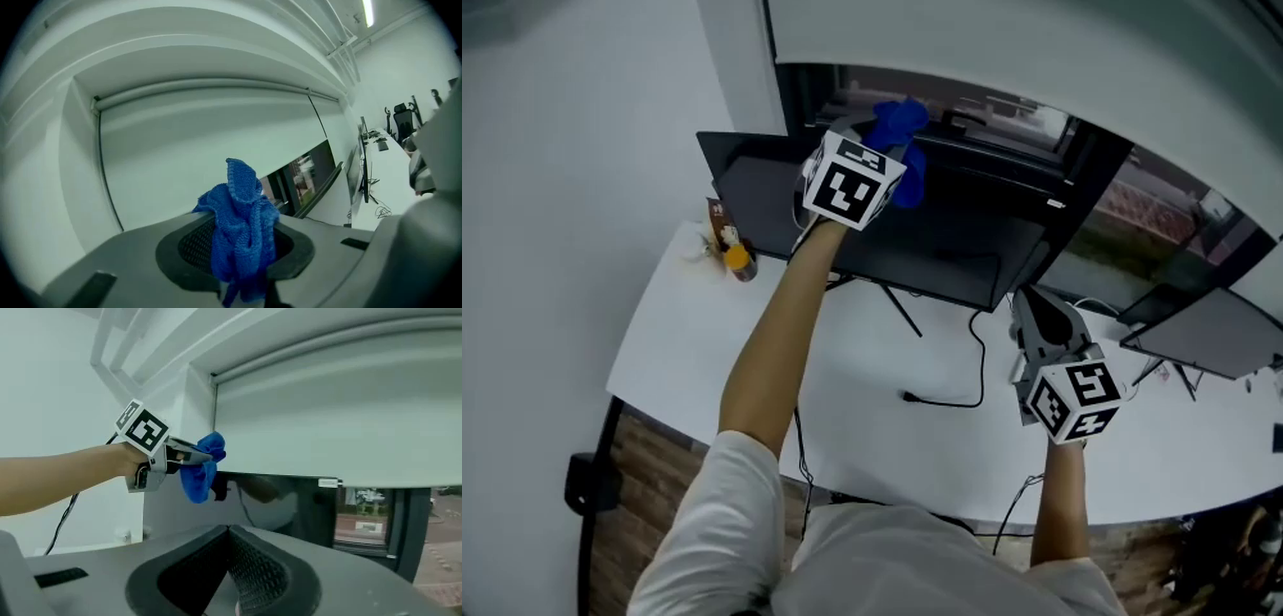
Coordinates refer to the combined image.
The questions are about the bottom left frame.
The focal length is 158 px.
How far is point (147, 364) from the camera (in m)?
1.129
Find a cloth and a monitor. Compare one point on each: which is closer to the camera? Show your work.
Cloth: at (202, 470), depth ≈ 33.1 cm
Monitor: at (295, 499), depth ≈ 20.8 cm
Comparison: 20.8 < 33.1
Closer: monitor
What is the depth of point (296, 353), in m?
0.626
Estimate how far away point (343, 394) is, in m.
0.494
